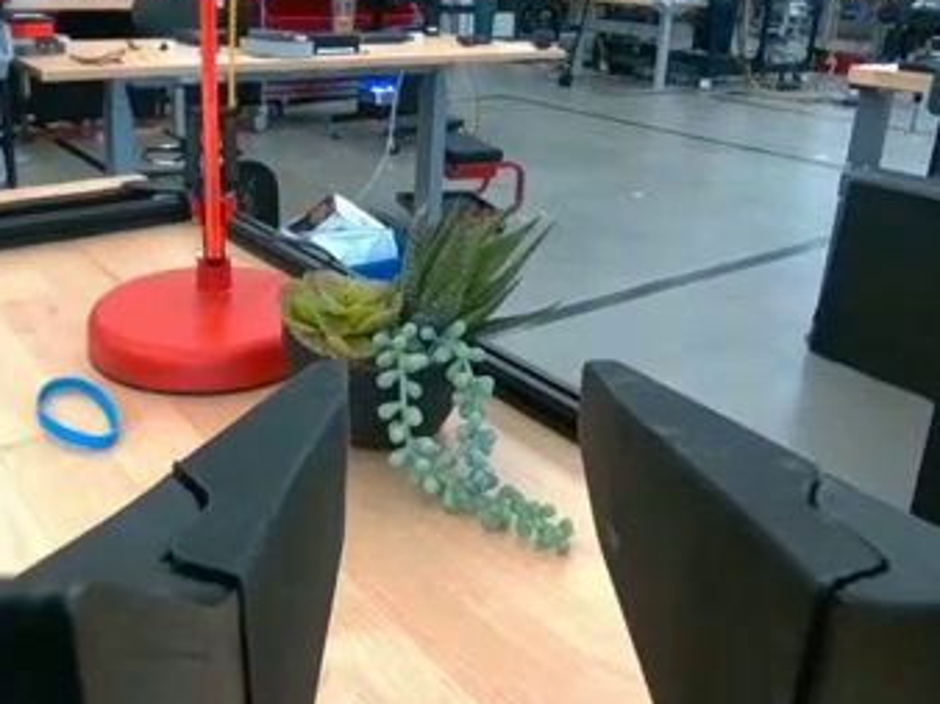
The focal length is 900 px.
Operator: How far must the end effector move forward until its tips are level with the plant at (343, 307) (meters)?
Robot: 0.311 m
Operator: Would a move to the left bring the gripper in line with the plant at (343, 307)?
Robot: yes
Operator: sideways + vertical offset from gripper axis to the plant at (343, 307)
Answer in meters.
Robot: left by 0.027 m / down by 0.133 m
